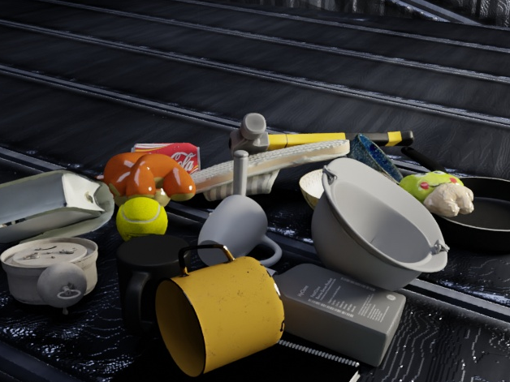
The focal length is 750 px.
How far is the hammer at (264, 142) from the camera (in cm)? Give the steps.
Opposite edges: (231, 132), (413, 133)
Physical span across the line of sight ~ 30.4 cm
Span in pixels = sqrt((413 - 231)**2 + (133 - 132)**2) = 182 px
Distance from the camera = focal length * physical span / span in pixels = 750 * 30.4 / 182 = 125.3 cm
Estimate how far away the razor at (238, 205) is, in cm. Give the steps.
Opposite edges: (237, 150), (237, 237)
Physical span across the line of sight ~ 12.2 cm
Span in pixels = 237 - 150 = 87 px
Distance from the camera = focal length * physical span / span in pixels = 750 * 12.2 / 87 = 105.2 cm
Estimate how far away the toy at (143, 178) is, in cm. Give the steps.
Opposite edges: (102, 180), (194, 181)
Physical span across the line of sight ~ 13.4 cm
Span in pixels = sqrt((194 - 102)**2 + (181 - 180)**2) = 92 px
Distance from the camera = focal length * physical span / span in pixels = 750 * 13.4 / 92 = 109.2 cm
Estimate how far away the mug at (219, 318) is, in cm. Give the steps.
Opposite edges: (205, 243), (205, 373)
Physical span across the line of sight ~ 12.7 cm
Span in pixels = 373 - 243 = 130 px
Distance from the camera = focal length * physical span / span in pixels = 750 * 12.7 / 130 = 73.3 cm
